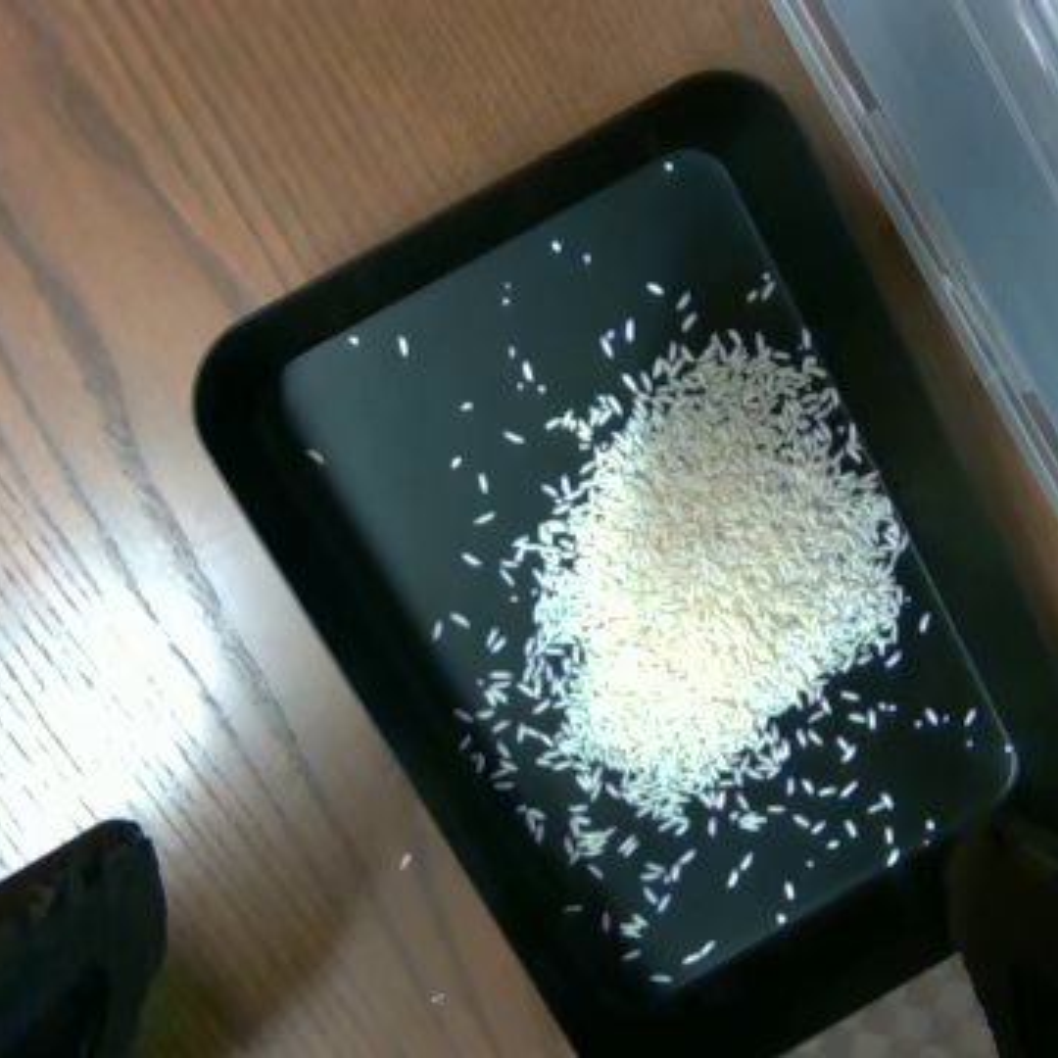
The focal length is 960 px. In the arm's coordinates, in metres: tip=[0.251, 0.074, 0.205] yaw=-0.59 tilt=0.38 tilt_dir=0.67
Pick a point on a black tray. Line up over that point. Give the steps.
Black tray: at (683, 195)
Where the gripper would land: (466, 568)
Error right in the image ≈ 0.067 m
Error up in the image ≈ 0.119 m
Image right, in the arm's axes = (cos(yaw), sin(yaw)) = (cos(-0.59), sin(-0.59)) = (0.831, -0.556)
Image up, in the arm's axes = (-sin(yaw), cos(yaw)) = (0.556, 0.831)
Move = error right × image right + error up × image up = 0.067 × (0.831, -0.556) + 0.119 × (0.556, 0.831) = (0.122, 0.062) m
Goal = tip + move = (0.251, 0.074) + (0.122, 0.062) = (0.373, 0.136) m
Distance to move = √(0.122² + 0.062²) = 0.137 m
Lined up before moving (within 0.02 m)? 0.137 ≥ 0.02, so no
